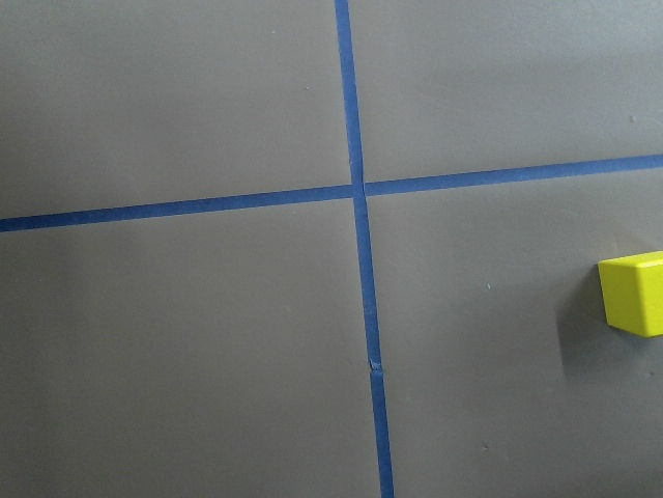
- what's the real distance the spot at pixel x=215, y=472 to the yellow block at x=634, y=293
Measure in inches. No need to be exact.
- I get 13 inches.
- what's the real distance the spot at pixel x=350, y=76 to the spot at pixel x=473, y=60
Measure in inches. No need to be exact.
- I get 4 inches.
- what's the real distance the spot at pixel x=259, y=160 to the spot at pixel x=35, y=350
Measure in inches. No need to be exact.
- I get 9 inches.
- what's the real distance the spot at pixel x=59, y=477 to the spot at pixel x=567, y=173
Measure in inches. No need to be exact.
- I get 18 inches.
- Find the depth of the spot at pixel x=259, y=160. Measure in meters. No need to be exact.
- I'd say 0.36 meters.
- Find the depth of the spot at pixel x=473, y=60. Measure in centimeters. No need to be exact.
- Somewhere near 36 centimeters.
